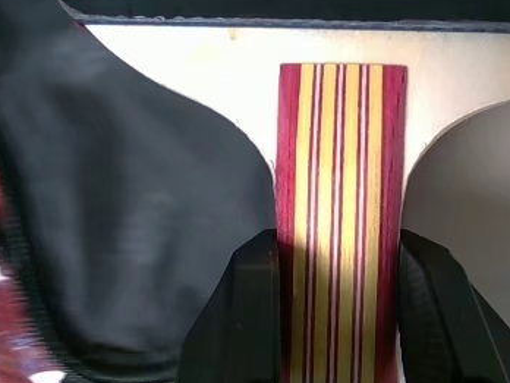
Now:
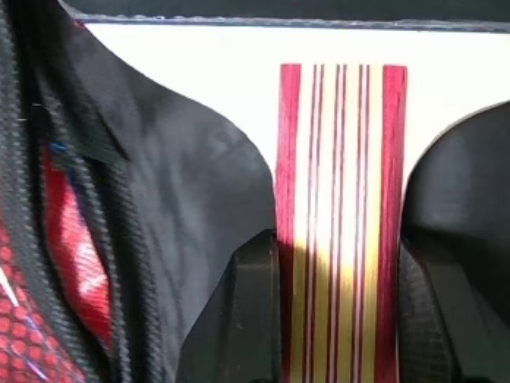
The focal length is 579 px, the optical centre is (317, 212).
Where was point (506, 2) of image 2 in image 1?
moved
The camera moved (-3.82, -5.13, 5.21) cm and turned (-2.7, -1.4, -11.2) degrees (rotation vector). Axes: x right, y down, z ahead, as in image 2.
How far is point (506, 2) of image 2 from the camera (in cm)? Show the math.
Same point in image 1: it moved, so can't triangulate
Estimated depth ≈ 12.2 cm
